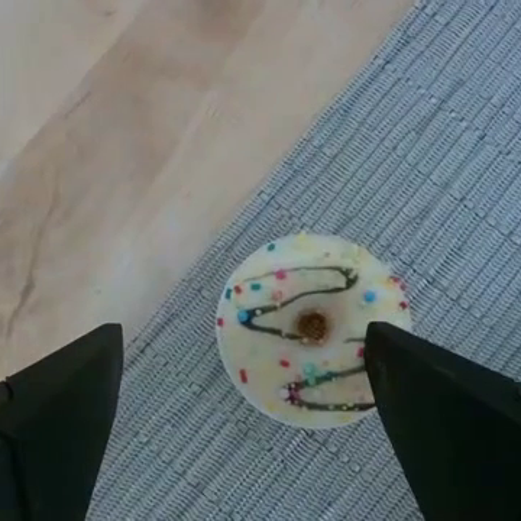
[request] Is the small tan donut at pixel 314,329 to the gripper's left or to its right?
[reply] right
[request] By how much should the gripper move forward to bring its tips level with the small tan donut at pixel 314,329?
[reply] approx. 0.2 inches
